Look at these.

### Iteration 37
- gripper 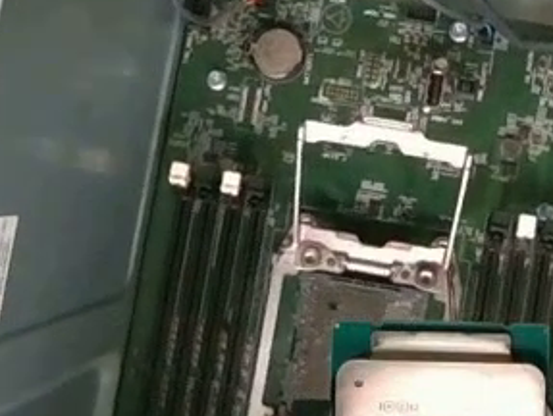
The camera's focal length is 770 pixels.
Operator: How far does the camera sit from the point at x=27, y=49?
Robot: Roughly 21.0 centimeters from the viewpoint.
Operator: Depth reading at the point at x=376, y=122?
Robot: About 30.5 centimeters.
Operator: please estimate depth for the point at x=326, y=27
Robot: It's about 31.0 centimeters away.
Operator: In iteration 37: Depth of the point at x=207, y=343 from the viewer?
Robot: Roughly 31.6 centimeters from the viewpoint.

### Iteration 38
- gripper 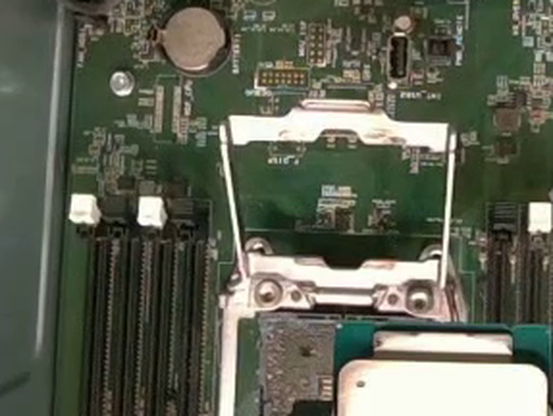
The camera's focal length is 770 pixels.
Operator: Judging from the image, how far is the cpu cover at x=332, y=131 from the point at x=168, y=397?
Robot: Close to 9.7 centimeters.
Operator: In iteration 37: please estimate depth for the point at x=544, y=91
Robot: That's 29.5 centimeters.
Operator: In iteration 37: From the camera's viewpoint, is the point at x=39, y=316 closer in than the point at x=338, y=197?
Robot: Yep
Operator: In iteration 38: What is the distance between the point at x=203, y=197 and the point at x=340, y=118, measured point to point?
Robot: Roughly 5.0 centimeters in a straight line.
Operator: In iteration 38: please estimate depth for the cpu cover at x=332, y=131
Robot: Maybe 23.9 centimeters.
